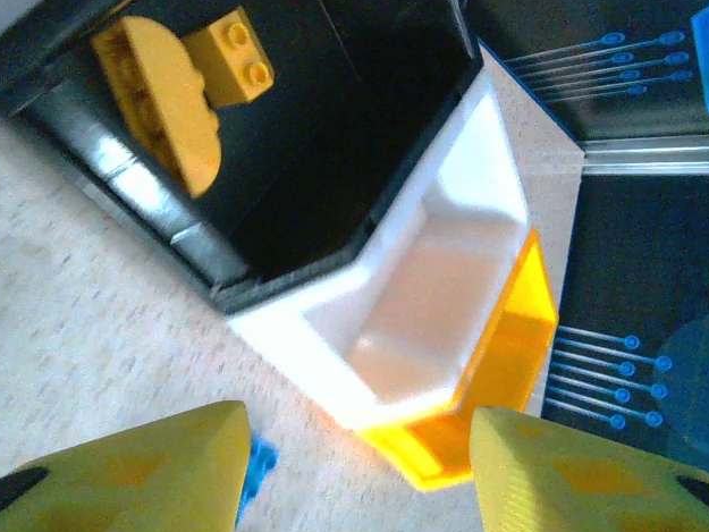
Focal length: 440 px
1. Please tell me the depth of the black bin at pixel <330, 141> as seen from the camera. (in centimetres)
24.1 cm
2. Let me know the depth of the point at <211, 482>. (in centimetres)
7.2 cm
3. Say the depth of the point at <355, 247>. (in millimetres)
178 mm
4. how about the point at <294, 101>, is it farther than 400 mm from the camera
no
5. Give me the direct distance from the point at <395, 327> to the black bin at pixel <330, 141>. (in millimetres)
128 mm
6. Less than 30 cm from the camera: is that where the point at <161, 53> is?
yes
